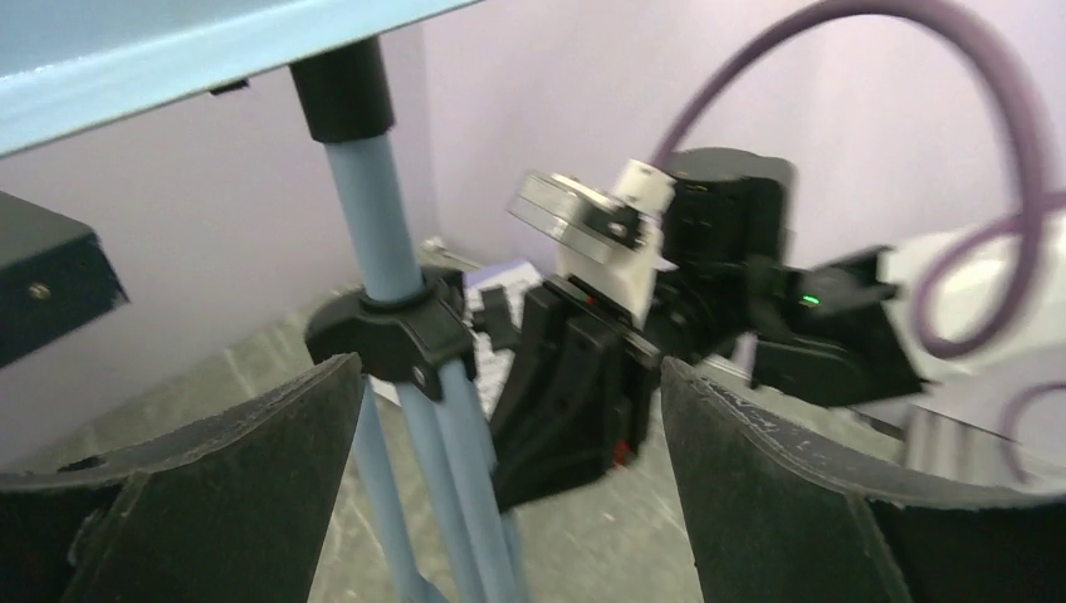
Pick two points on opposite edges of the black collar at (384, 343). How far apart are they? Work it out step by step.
Actual span ≈ 5.6 cm
Edge pixels: (312, 359), (466, 327)
Apparent span = √((466 - 312)² + (359 - 327)²) = 157 px
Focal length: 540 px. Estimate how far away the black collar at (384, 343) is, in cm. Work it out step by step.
Depth = focal length × actual span / apparent span = 540 × 5.6 / 157 = 19.3 cm
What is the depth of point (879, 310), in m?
0.255
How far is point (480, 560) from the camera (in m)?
0.224
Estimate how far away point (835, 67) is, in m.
0.494
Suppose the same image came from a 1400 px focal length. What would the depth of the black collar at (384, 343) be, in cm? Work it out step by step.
Depth = focal length × actual span / apparent span = 1400 × 5.6 / 157 = 49.9 cm
